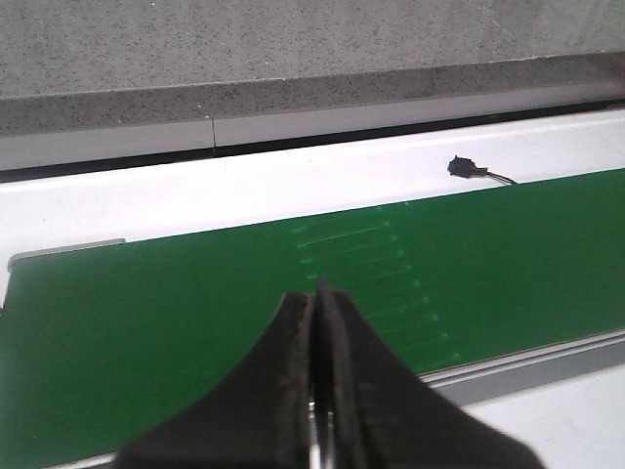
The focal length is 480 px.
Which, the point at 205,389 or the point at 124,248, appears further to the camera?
the point at 124,248

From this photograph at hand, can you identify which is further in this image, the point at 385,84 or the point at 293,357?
the point at 385,84

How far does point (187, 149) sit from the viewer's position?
0.54 m

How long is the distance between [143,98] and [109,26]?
0.244 feet

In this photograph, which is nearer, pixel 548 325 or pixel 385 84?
pixel 548 325

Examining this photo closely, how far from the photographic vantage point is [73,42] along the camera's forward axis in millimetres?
461

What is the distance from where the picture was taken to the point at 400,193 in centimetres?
52.2

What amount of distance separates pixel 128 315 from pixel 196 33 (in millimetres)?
295

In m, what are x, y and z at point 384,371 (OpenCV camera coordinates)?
(0.012, 0.027, 0.080)

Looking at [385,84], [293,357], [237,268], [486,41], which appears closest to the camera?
[293,357]

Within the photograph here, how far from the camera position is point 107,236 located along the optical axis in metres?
0.45

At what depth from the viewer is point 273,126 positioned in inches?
21.30

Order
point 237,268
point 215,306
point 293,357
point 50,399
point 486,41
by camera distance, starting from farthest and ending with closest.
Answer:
point 486,41 > point 237,268 > point 215,306 > point 50,399 > point 293,357

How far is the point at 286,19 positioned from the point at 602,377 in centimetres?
43.4

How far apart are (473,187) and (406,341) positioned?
0.895ft

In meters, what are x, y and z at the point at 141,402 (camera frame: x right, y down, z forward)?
(-0.100, 0.110, 0.281)

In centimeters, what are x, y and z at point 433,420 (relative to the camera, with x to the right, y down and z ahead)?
(1.6, 2.8, 6.5)

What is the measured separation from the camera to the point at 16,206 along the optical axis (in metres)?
0.47

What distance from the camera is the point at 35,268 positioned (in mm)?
340

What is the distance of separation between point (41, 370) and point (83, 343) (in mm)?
27

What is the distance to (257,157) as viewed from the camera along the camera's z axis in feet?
1.80

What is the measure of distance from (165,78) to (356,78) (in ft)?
0.65

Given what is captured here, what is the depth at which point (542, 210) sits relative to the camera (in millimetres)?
409
